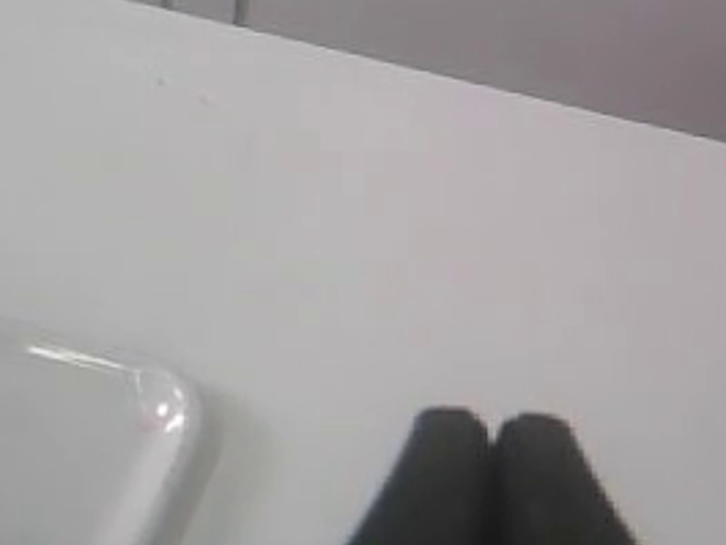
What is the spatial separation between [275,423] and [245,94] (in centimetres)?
21.5

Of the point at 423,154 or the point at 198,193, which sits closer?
the point at 198,193

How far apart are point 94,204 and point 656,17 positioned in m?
0.624

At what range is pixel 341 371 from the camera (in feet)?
1.772

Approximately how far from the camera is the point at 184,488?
0.487 m

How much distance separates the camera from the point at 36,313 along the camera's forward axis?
54.3 centimetres

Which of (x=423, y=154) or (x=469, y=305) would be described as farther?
(x=423, y=154)

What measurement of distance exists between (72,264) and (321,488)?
0.149 meters

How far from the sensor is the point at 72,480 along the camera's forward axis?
1.582ft

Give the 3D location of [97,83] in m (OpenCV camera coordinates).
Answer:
(-0.128, -0.092, 0.664)

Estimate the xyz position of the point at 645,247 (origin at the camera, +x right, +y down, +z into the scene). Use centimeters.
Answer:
(13.2, -1.1, 62.6)

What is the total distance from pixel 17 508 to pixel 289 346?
12.3 cm

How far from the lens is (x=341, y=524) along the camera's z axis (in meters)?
0.485

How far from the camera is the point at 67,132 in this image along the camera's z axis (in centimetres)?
63.1

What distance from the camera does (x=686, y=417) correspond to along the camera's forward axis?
545 millimetres

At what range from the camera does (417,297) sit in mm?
578

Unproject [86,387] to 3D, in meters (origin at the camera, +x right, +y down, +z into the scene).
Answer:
(-0.100, 0.041, 0.513)

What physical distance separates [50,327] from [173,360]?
4.9 centimetres

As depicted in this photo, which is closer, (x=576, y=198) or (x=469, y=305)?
(x=469, y=305)

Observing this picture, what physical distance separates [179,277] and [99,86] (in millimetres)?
141

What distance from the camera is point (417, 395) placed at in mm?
535
